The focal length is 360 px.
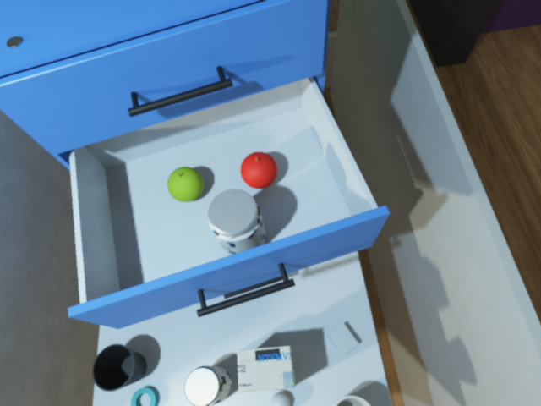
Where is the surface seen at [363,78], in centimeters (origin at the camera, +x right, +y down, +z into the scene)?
(32.7, -43.7, 127.3)

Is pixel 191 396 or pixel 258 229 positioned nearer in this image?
pixel 258 229

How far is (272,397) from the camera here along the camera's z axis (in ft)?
2.43

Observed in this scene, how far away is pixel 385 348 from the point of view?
1.40 m

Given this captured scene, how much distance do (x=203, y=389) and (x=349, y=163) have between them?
488 millimetres

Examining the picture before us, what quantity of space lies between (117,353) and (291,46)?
0.71 metres

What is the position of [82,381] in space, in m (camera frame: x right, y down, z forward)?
(-0.574, 0.545, 1.091)

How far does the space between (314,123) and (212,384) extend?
515 millimetres

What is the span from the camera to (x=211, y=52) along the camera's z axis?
45.5cm

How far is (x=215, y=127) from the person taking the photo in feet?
2.22

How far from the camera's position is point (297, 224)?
1.982 ft

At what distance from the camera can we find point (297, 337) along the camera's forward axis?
2.659ft

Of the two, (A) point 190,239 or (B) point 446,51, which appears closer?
(A) point 190,239

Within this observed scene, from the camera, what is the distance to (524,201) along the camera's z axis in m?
1.61

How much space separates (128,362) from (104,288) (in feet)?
1.23

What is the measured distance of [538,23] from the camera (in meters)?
2.03

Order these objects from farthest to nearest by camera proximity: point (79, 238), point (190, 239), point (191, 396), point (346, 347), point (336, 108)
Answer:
point (336, 108)
point (346, 347)
point (191, 396)
point (190, 239)
point (79, 238)
